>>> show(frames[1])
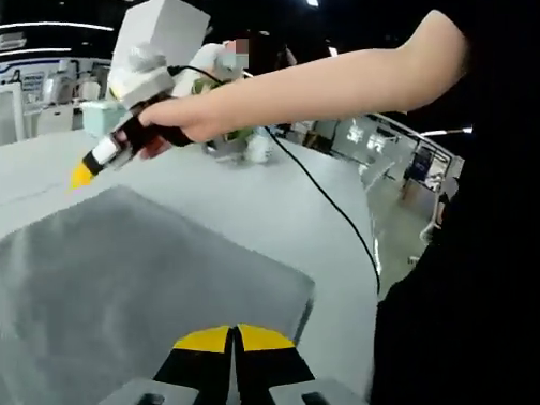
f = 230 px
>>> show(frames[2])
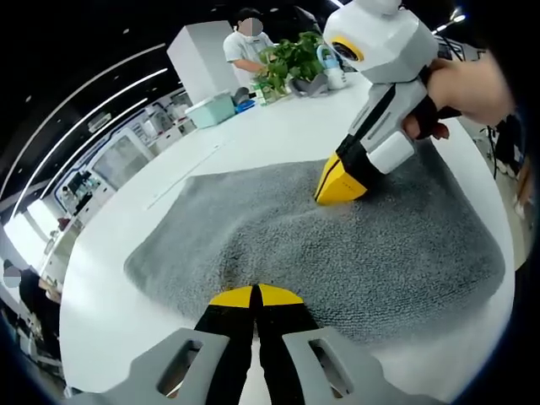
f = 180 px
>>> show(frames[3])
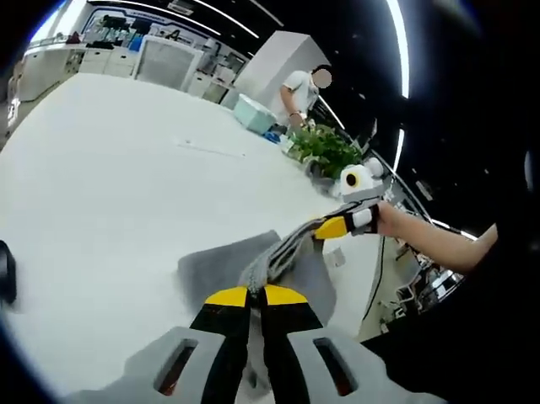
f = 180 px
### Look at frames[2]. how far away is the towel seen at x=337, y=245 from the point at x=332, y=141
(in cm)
Close to 19.8 cm.

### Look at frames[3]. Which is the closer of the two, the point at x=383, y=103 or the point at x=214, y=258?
Going with the point at x=214, y=258.

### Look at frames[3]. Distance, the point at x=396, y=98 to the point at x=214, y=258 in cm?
My estimate is 391.0 cm.

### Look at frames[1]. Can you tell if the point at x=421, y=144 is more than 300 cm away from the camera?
yep

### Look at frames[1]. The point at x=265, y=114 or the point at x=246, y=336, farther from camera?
The point at x=265, y=114 is further.

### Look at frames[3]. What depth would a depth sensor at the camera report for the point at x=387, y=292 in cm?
Around 235.1 cm.

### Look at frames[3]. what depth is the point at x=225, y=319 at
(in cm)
It's about 6.7 cm away.

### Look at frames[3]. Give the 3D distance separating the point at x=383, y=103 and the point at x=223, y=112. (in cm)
Approximately 388.3 cm.

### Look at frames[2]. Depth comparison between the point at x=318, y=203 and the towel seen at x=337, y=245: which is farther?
The point at x=318, y=203 is deeper.

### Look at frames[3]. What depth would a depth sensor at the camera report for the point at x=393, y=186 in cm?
542.1 cm.

